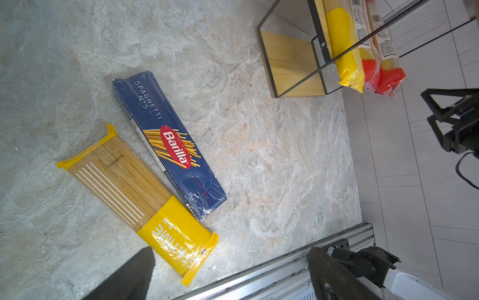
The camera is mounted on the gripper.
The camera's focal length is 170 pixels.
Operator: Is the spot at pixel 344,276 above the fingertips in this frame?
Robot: no
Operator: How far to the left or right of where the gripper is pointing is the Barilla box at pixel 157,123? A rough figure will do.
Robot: 13 centimeters left
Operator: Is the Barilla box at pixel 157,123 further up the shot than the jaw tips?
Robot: yes
